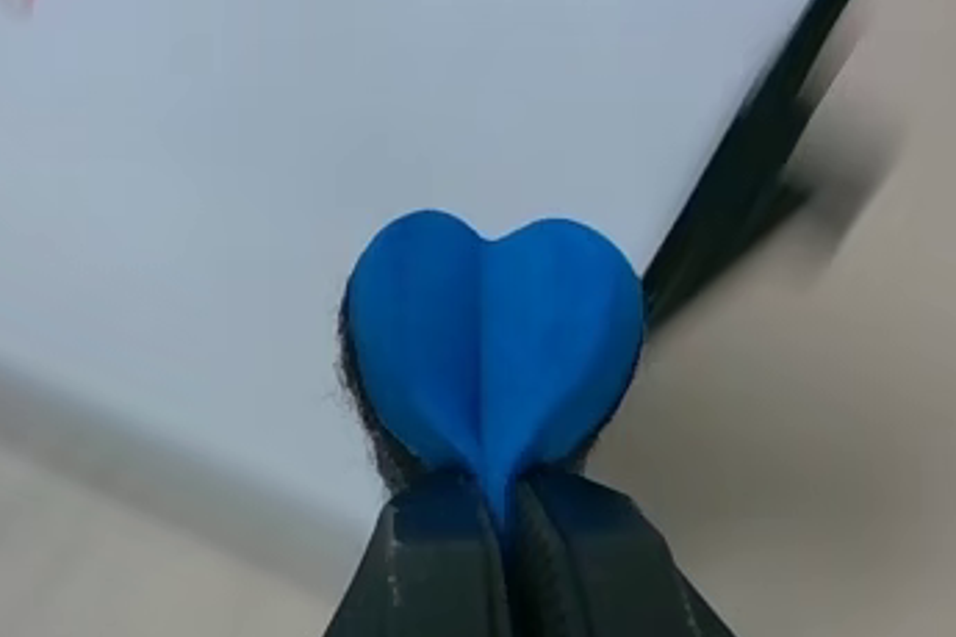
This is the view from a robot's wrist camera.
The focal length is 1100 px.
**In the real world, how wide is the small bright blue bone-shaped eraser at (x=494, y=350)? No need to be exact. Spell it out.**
three centimetres

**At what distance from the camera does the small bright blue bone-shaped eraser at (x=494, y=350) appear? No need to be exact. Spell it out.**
ten centimetres

